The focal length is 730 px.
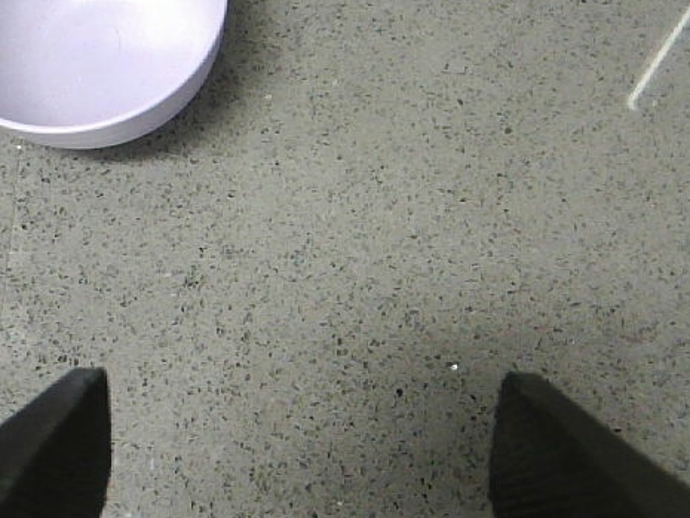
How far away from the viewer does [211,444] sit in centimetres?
31.0

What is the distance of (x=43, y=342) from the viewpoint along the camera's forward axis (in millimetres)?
321

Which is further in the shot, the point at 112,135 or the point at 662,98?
the point at 662,98

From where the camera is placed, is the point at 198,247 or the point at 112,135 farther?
the point at 198,247

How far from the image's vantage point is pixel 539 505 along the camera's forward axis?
4.04 inches

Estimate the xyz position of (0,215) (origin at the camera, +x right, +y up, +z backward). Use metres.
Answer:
(-0.162, 0.020, -0.338)

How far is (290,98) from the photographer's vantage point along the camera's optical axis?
36.5 centimetres

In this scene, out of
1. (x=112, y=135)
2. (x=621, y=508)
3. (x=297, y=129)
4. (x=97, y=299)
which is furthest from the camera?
(x=297, y=129)

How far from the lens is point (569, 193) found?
35.3cm

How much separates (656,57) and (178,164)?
24.6cm

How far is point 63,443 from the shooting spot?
0.307ft

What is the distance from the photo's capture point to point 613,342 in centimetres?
33.1

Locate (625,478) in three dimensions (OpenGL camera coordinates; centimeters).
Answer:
(3.2, -2.5, -8.7)

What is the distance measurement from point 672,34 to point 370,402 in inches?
9.66

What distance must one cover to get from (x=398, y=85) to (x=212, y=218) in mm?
116

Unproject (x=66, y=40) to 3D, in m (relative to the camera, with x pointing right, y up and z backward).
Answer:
(-0.140, 0.110, -0.360)

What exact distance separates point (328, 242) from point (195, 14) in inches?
5.00

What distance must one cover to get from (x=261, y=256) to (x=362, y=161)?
0.224 feet

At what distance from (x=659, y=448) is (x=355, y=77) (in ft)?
0.717

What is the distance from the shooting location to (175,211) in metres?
0.343

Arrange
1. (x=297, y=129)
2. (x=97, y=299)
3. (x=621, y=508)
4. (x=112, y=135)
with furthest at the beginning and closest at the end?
(x=297, y=129) → (x=97, y=299) → (x=112, y=135) → (x=621, y=508)

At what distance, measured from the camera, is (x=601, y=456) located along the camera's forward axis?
0.302 ft

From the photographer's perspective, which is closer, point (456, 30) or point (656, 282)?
point (656, 282)
